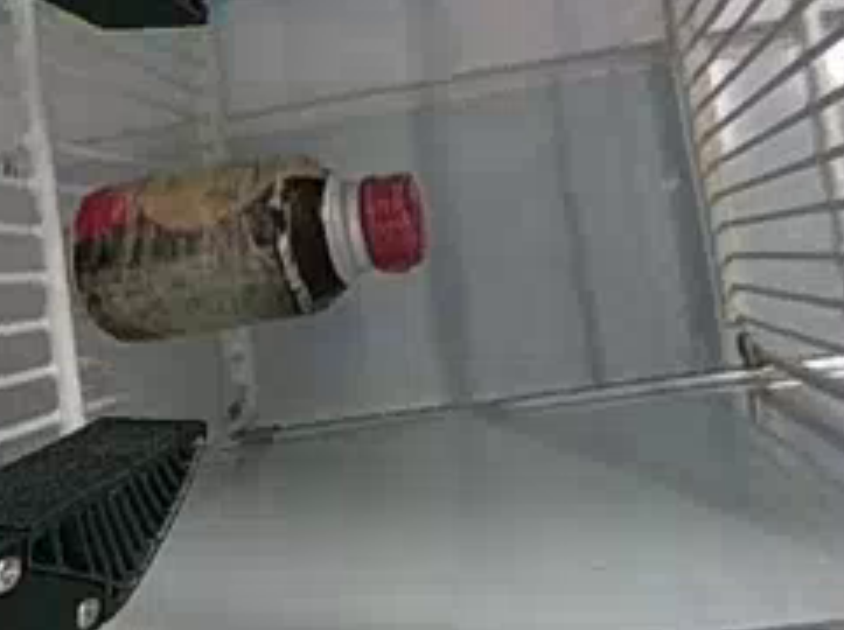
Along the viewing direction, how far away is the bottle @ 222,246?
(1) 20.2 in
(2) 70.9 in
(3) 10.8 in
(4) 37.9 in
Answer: 3
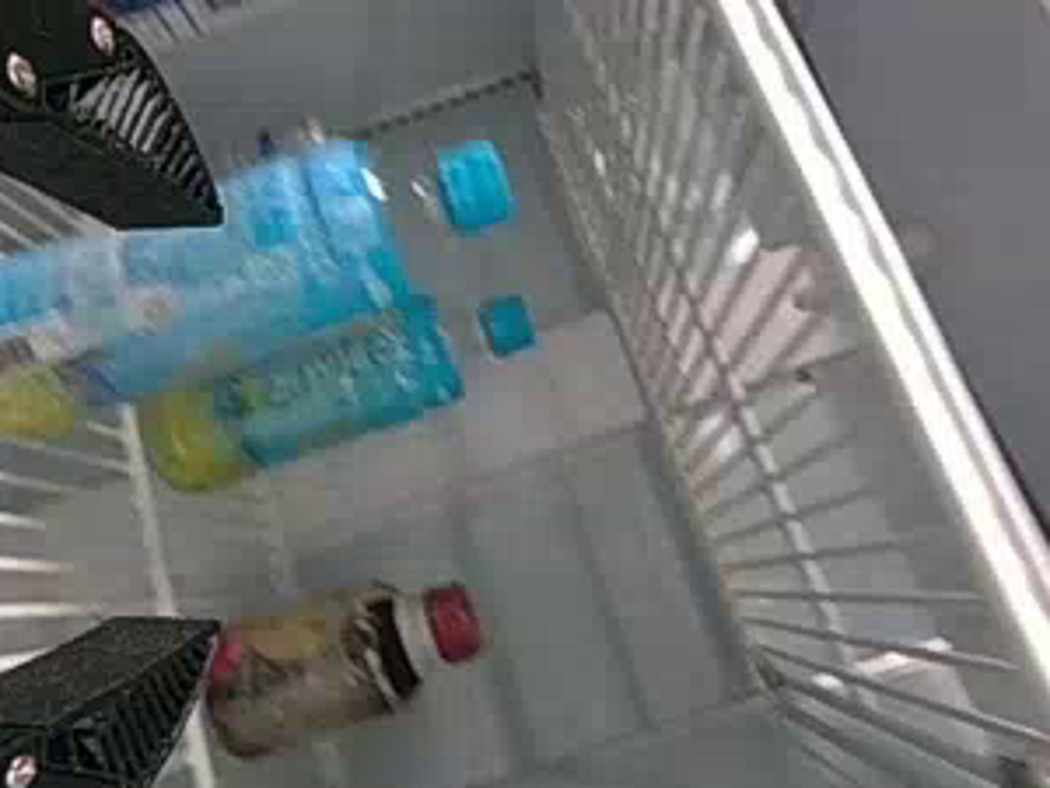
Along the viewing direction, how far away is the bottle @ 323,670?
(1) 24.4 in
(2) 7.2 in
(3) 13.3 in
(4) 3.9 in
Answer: 3
